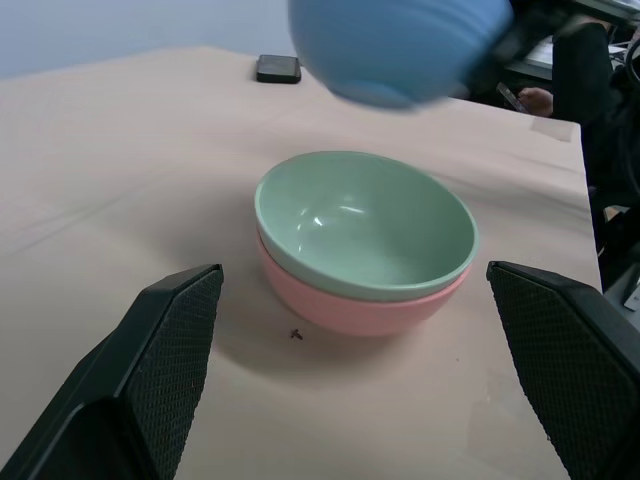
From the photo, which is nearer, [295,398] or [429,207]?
[295,398]

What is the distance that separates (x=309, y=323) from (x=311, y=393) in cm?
4.9

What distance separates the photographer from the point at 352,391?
0.714ft

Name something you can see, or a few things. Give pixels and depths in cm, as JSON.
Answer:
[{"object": "pink bowl", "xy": [350, 312], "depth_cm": 20.2}]

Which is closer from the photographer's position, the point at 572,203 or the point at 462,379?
the point at 462,379

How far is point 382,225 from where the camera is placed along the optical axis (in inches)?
11.56

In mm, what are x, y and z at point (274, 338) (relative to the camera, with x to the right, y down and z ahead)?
(-28, 60, 242)

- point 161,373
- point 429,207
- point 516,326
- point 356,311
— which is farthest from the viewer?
point 429,207

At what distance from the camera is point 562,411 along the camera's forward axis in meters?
0.072

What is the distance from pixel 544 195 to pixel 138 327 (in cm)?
47.8

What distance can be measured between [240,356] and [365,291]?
0.296 feet

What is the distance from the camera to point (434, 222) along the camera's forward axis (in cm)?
26.8

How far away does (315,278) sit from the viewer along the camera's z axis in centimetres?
19.4

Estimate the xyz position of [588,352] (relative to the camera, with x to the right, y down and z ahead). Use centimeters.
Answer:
(4.5, 1.9, 6.5)

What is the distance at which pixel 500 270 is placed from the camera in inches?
3.78

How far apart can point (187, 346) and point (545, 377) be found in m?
0.071

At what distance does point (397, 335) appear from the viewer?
252 millimetres

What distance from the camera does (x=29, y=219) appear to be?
0.329 metres
